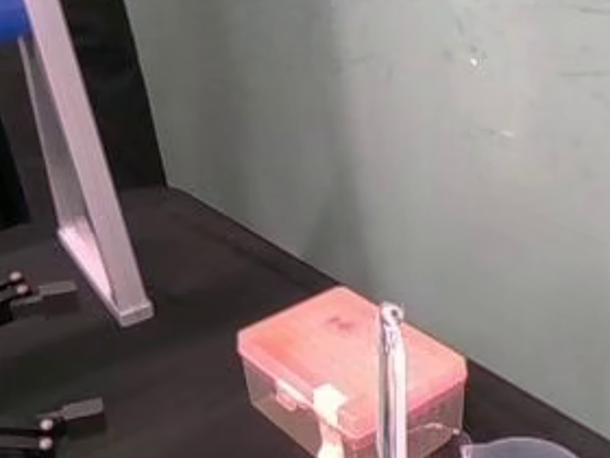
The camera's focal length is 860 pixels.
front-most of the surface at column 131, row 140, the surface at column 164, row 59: The surface at column 131, row 140.
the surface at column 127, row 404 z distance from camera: 557 millimeters.
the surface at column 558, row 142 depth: 796 millimeters.
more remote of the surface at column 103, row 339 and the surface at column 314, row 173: The surface at column 314, row 173.
